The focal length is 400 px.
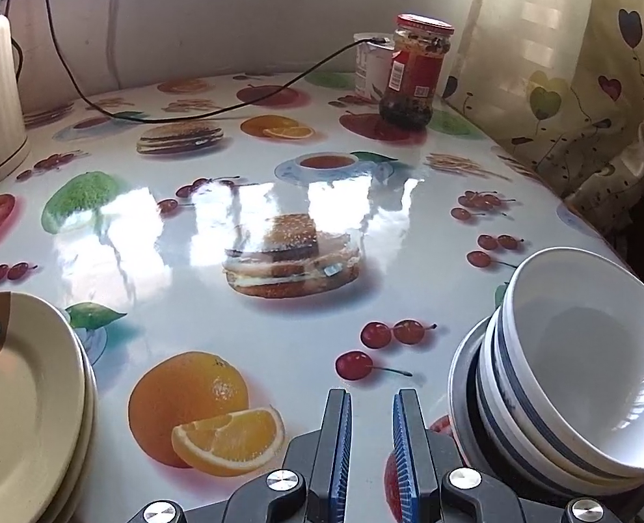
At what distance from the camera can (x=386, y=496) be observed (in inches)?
6.30

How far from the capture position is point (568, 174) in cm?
54.0

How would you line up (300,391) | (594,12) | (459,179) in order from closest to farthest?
(300,391) → (459,179) → (594,12)

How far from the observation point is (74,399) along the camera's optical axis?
0.148 meters

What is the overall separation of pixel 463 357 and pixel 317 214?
0.560 feet

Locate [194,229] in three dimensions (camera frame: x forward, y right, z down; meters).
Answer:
(0.286, -0.094, -0.025)

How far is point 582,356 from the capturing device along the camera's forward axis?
0.165m

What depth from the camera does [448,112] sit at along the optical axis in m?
0.529

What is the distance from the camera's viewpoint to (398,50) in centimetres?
40.9

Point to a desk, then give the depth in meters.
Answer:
[267, 229], 0.293 meters

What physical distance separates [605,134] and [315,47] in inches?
19.77

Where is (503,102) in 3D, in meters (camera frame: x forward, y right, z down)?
(0.539, 0.273, -0.254)

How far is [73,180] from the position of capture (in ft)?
1.076

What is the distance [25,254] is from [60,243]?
0.034 meters

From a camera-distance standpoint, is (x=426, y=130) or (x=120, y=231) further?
(x=426, y=130)

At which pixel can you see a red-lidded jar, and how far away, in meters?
(415,69), 0.409 meters

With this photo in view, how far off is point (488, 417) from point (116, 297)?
0.733ft

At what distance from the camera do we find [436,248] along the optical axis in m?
0.294

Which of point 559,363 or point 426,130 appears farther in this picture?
point 426,130
